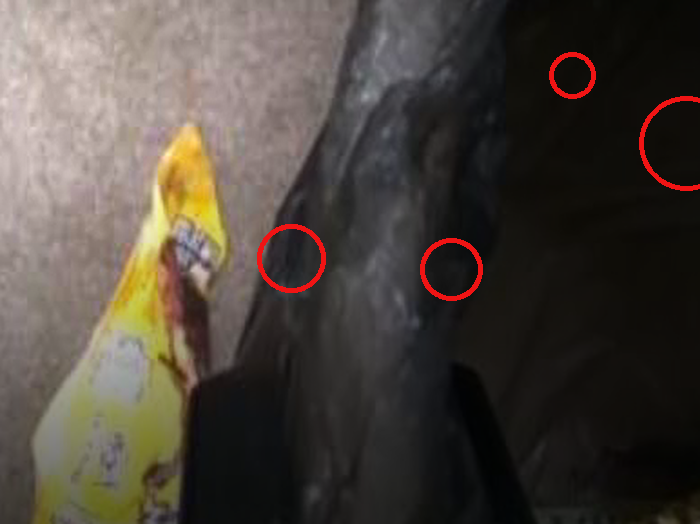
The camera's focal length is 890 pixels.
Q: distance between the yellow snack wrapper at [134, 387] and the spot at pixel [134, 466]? 3.3 centimetres
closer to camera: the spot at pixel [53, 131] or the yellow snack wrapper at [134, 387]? the yellow snack wrapper at [134, 387]
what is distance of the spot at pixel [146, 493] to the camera 42.6 centimetres
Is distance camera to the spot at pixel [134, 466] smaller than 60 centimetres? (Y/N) Y
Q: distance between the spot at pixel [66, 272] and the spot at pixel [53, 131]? 8.1 centimetres
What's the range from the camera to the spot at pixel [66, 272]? 49.7 centimetres
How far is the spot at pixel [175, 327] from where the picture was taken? 44.9 centimetres
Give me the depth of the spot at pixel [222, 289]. 50.5 centimetres
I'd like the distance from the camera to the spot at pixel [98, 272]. 50.0 centimetres
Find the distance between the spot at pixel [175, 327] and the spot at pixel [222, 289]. 5.9 centimetres
